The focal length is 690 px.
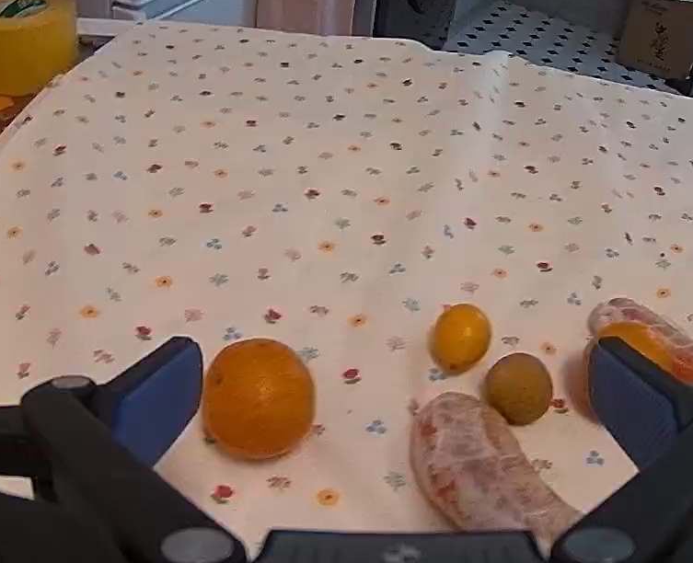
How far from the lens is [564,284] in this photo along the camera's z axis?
0.32 meters

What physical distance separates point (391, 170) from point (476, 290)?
99mm

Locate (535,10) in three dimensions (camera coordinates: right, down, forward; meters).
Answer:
(0.778, -1.113, 2.603)

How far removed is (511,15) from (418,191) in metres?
2.46

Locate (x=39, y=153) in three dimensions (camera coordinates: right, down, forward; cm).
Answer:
(-16.7, -6.4, 33.9)

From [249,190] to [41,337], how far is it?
0.454 feet

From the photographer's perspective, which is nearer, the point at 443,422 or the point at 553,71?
the point at 443,422

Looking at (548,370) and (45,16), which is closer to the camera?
(548,370)

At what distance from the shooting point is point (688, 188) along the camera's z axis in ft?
1.31

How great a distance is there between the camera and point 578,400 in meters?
0.27

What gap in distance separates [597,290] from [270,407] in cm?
18.0

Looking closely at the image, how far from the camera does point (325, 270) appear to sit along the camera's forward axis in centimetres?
31.9

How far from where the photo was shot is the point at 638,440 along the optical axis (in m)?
0.11

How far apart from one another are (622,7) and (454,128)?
2.47m

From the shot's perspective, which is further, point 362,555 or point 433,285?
point 433,285

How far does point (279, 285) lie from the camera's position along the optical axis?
30.6 centimetres

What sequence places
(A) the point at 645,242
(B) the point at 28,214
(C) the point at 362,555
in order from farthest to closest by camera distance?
(A) the point at 645,242 → (B) the point at 28,214 → (C) the point at 362,555

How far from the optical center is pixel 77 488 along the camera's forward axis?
0.07 meters

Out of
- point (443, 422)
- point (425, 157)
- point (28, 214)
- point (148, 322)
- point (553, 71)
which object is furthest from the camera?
point (553, 71)

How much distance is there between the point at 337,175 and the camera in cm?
37.4

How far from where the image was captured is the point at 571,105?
17.72 inches

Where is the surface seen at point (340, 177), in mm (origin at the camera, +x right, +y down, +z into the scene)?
(-4, -57, 372)

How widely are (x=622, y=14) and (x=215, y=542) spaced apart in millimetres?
2832
